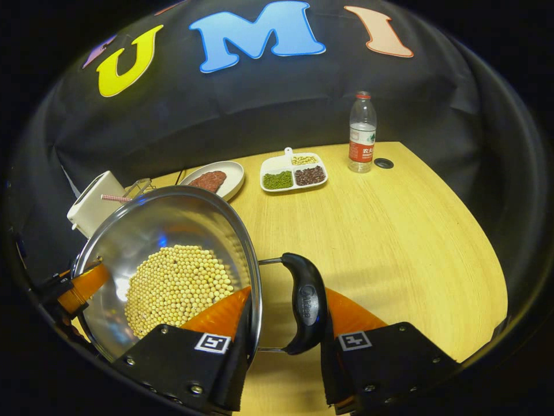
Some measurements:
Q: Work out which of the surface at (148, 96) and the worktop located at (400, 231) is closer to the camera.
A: The worktop located at (400, 231) is in front.
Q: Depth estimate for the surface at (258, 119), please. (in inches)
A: About 19.1 in from the camera.
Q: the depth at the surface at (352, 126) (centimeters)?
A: 34.8 cm.
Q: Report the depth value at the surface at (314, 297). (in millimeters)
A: The surface at (314, 297) sits about 96 mm away.
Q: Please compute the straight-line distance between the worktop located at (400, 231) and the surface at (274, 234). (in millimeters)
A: Close to 227 mm.
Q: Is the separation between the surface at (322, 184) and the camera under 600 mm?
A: Yep
